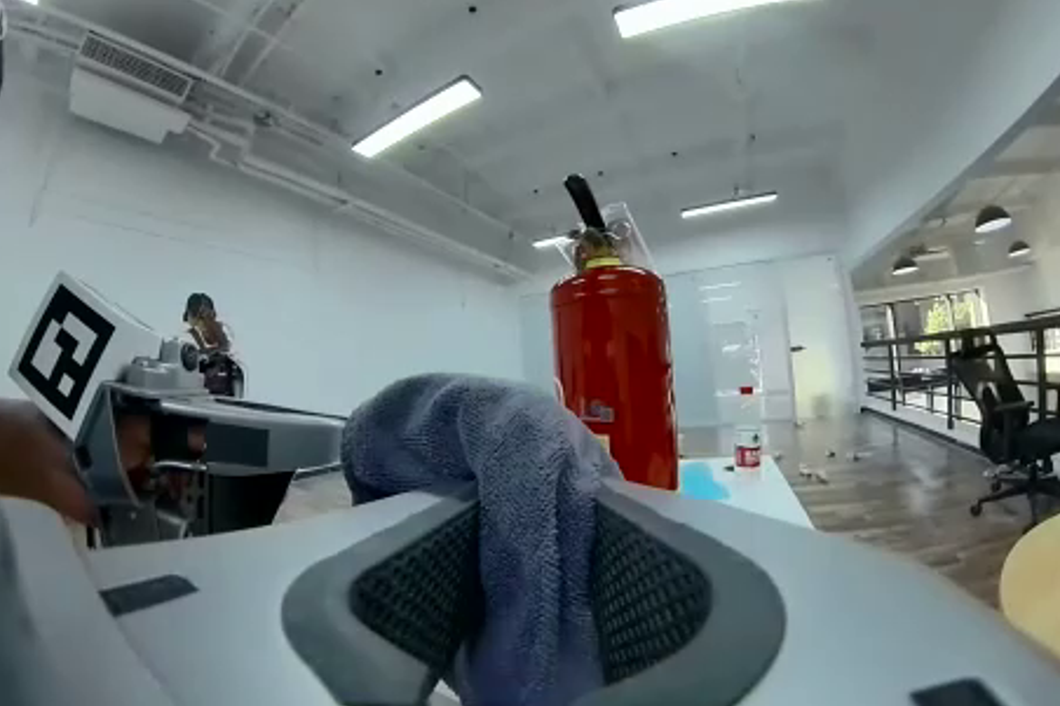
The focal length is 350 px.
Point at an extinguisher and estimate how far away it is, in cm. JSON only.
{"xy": [615, 369], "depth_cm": 32.2}
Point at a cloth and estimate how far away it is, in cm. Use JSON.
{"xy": [535, 463], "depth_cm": 9.0}
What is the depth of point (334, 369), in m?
3.463
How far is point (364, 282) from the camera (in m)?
3.928
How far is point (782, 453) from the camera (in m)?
2.985
